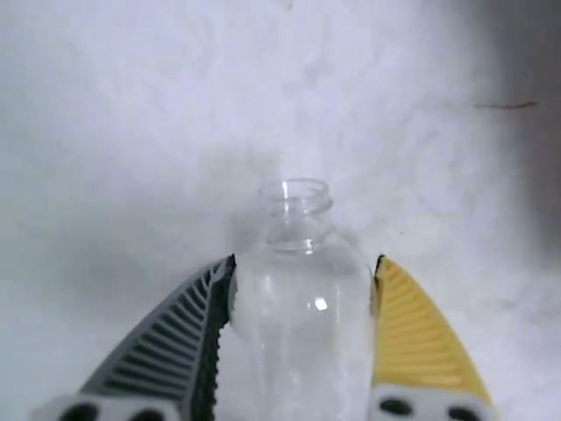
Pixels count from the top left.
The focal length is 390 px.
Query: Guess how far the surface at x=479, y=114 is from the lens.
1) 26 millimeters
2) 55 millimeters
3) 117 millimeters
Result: 3
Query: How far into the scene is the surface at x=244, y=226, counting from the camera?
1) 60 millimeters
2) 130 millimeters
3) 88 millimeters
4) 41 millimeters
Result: 2
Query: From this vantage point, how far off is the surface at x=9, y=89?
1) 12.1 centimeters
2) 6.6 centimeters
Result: 1
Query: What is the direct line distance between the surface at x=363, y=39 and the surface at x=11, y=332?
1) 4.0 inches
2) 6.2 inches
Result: 2
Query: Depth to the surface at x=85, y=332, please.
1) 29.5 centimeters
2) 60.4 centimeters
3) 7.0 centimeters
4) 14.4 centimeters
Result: 4
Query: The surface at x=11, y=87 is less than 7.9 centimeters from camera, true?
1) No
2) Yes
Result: 1
